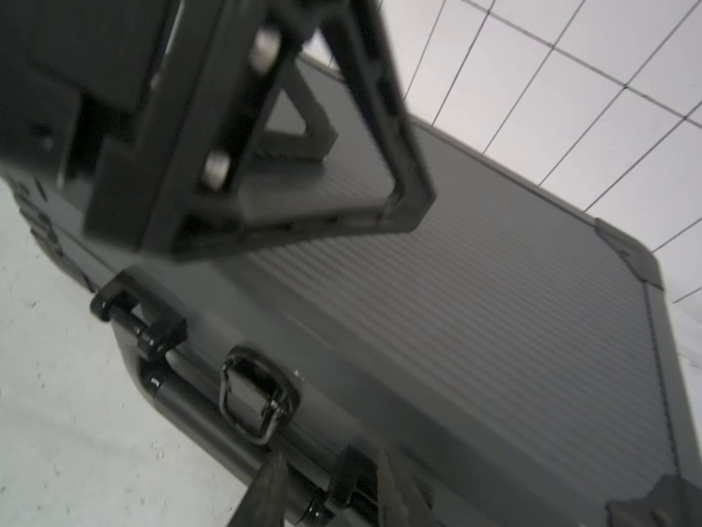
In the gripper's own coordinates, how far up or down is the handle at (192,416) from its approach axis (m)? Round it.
down 0.03
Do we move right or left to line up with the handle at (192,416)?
left
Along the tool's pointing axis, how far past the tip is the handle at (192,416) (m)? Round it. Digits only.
0.04
